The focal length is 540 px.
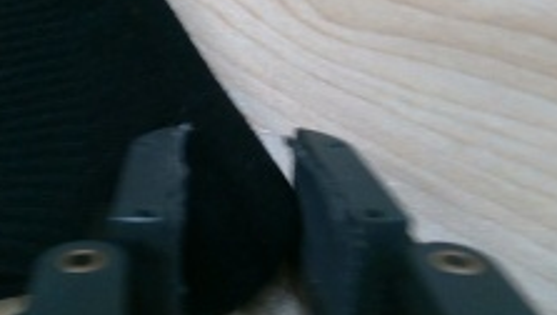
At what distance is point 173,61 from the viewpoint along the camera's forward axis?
0.113 m

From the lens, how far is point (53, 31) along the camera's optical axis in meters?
0.127

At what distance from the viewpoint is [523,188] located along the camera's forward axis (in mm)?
116

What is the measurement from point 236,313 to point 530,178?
0.066 meters

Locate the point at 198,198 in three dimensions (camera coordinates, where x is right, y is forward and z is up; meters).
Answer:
(-0.014, 0.094, -0.007)

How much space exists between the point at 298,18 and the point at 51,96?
65 millimetres

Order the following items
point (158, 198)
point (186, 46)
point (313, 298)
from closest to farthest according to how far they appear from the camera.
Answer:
point (158, 198) → point (313, 298) → point (186, 46)

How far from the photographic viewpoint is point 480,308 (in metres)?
0.064

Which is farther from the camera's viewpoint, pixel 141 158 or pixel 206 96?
pixel 206 96

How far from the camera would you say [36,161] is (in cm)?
10.2

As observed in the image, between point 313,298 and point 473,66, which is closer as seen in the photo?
point 313,298

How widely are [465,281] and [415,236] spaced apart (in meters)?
0.044

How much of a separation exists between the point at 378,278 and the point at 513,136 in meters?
0.063

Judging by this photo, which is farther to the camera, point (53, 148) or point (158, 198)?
point (53, 148)

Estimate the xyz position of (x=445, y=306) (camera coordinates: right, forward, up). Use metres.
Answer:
(0.018, 0.063, -0.016)

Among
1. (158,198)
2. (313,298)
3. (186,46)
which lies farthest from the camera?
(186,46)

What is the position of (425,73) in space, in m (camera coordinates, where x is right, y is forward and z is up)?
(0.033, 0.131, 0.019)

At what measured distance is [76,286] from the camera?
61 mm

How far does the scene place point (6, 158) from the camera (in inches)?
4.06

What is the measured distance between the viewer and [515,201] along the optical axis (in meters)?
0.115

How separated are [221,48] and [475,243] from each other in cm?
7.2

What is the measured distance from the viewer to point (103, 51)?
0.396ft
